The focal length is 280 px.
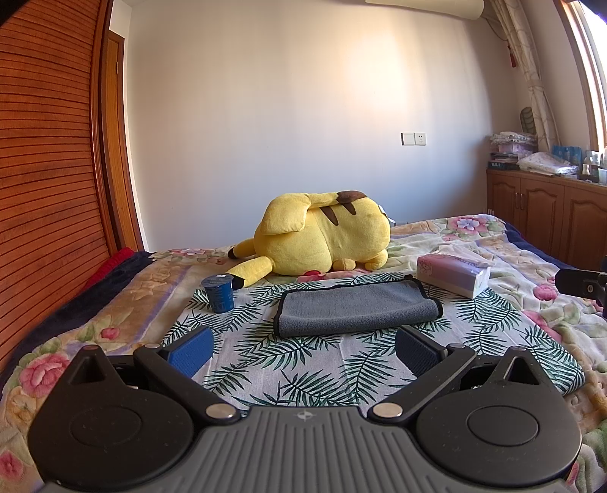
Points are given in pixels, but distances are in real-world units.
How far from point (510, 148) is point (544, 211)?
506 millimetres

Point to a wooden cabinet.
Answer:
(549, 216)

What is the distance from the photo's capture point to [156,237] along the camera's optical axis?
177.1 centimetres

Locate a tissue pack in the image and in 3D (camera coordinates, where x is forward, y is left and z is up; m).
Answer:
[453,273], at (0.520, -0.297, -0.021)

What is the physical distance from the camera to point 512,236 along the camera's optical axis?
853 millimetres

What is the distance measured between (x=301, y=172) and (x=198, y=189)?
66.6cm

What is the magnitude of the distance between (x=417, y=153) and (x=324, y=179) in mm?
628

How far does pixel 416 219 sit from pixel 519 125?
1177 mm

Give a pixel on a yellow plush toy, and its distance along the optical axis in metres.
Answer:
(323,239), 0.740 metres

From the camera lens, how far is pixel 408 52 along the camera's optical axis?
1.376 metres

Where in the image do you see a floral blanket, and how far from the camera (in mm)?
(531, 303), 465 mm

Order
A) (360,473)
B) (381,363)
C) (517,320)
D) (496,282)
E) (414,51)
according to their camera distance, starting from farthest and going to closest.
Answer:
1. (414,51)
2. (496,282)
3. (517,320)
4. (381,363)
5. (360,473)

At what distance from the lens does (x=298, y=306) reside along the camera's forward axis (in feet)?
1.744

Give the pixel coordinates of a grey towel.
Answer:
(356, 307)

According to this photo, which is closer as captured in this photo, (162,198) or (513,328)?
(513,328)

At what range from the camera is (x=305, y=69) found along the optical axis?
56.54 inches

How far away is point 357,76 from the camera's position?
4.761 feet

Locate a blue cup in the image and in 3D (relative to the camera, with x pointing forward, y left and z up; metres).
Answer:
[218, 293], at (0.536, 0.173, -0.060)

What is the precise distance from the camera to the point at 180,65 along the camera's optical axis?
4.533 feet

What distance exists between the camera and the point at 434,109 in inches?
59.18

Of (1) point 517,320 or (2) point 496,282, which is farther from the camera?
(2) point 496,282

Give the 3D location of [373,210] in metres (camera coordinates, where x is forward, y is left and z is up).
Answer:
(0.747, -0.180, 0.144)

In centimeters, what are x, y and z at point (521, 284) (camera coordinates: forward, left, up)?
(54.7, -52.9, -5.2)
